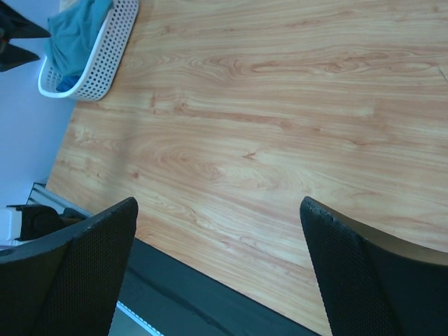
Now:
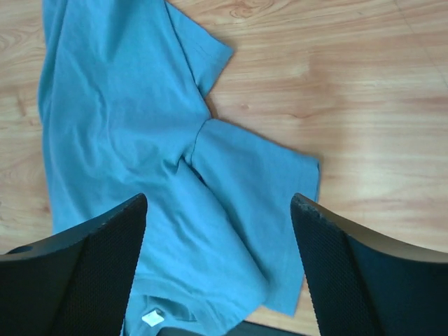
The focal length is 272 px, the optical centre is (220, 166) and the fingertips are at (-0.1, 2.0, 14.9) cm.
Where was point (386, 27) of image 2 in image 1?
[436, 95]
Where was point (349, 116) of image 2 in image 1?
[397, 150]
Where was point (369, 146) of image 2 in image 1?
[409, 175]
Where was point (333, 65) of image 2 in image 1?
[391, 113]
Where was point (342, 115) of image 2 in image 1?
[391, 148]
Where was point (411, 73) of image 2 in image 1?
out of view
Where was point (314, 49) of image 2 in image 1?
[379, 100]
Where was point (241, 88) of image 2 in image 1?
[318, 116]
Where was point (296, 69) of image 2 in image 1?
[363, 111]
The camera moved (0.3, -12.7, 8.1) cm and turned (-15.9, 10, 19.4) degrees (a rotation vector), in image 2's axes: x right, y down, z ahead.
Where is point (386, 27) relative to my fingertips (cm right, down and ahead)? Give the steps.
In image 1: (436, 95)
Lens distortion: small
With the camera's turn undone = (436, 95) rotated by (15.9, -10, -19.4) degrees = (345, -46)
Shift in y = -46 - 27 = -73 px
Pixels from centre = -46 - 166 = -212 px
Depth = (focal length * move down - pixels from centre * move ahead) / shift = (272 * (-12.7) - (-212) * 8.1) / (-73) = (-3454.4 - (-1717.2)) / (-73) = -1737.2 / (-73) = 23.8 cm
Right of the camera: about 14.8 cm
Down from the camera: about -12.4 cm
From the fingertips = (right, down, depth) - fingertips = (14.8, -12.4, 23.8) - (-0.1, 2.0, 14.9) = (14.9, -14.4, 8.9) cm
Between the fingers? no
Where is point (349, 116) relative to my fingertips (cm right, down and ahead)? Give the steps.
In image 1: (397, 150)
Lens distortion: small
With the camera's turn undone = (397, 150) rotated by (15.9, -10, -19.4) degrees = (320, 26)
Shift in y = 26 - 116 = -90 px
Pixels from centre = 26 - 166 = -140 px
Depth = (focal length * move down - pixels from centre * move ahead) / shift = (272 * (-12.7) - (-140) * 8.1) / (-90) = (-3454.4 - (-1134)) / (-90) = -2320.4 / (-90) = 25.8 cm
Right of the camera = (x - centre x) * depth / focal length = (349 - 220) * 25.8 / 272 = 12.2 cm
Down from the camera = (y - centre y) * depth / focal length = (116 - 166) * 25.8 / 272 = -4.7 cm
From the fingertips = (right, down, depth) - fingertips = (12.2, -4.7, 25.8) - (-0.1, 2.0, 14.9) = (12.3, -6.7, 10.9) cm
Between the fingers? no
